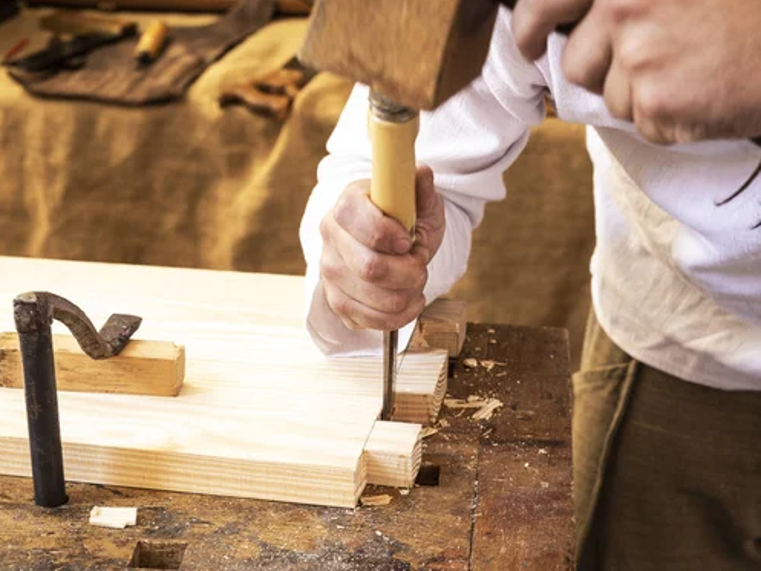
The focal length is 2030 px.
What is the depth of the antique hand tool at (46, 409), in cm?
119.3
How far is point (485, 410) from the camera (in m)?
1.334
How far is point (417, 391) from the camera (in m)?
1.311
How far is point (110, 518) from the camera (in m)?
1.205
